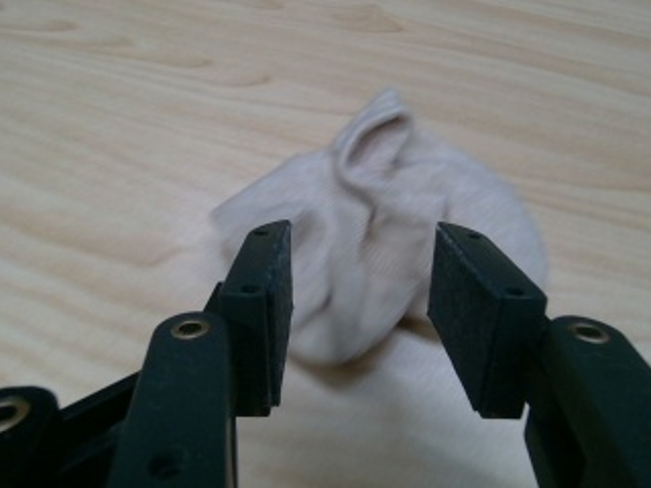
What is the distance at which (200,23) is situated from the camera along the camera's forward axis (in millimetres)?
235

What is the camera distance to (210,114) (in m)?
0.197

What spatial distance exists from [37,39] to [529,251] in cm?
25.9

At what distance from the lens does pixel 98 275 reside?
0.154 metres

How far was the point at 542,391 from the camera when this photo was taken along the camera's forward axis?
0.070 m

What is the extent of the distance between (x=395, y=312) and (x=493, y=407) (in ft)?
0.167

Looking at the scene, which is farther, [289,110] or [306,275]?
[289,110]

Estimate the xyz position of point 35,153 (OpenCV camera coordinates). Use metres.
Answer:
(-0.123, -0.038, 0.186)

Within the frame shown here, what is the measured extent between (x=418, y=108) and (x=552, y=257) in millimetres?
87

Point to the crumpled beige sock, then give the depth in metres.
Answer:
(385,245), 0.141 metres

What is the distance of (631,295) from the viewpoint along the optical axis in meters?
0.147

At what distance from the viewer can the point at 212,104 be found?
0.200m

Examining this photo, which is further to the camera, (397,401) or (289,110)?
(289,110)

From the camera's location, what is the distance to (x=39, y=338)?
0.142 m

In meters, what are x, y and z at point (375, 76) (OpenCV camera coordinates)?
(0.024, -0.080, 0.210)

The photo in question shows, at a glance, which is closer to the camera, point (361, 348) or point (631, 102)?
point (361, 348)

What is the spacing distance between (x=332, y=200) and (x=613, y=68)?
163 mm

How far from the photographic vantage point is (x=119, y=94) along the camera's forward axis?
20.5 cm
